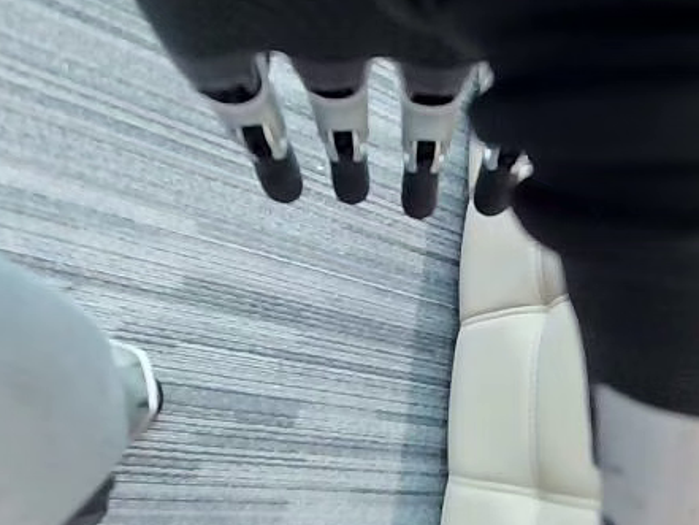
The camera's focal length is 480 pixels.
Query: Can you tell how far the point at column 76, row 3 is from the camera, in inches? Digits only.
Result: 23
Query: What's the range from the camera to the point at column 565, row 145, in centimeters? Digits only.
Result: 5
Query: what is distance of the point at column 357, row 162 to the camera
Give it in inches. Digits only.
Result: 7
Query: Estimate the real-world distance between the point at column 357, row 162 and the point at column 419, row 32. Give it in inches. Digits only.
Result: 4
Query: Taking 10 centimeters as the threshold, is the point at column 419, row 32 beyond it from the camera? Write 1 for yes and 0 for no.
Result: 0
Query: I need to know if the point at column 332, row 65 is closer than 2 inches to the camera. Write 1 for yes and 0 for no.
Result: 0
